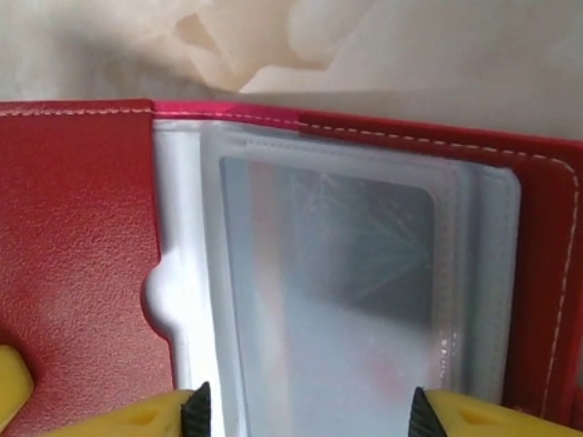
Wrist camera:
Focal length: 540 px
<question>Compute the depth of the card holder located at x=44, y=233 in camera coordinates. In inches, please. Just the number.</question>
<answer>5.5</answer>
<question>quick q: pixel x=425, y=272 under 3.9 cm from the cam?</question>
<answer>no</answer>
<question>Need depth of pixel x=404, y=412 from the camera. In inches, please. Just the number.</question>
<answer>4.2</answer>
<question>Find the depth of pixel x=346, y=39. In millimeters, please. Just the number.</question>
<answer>104</answer>
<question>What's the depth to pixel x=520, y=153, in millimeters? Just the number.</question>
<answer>86</answer>
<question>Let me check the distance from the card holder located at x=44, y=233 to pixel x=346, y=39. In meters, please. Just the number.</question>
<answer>0.091</answer>
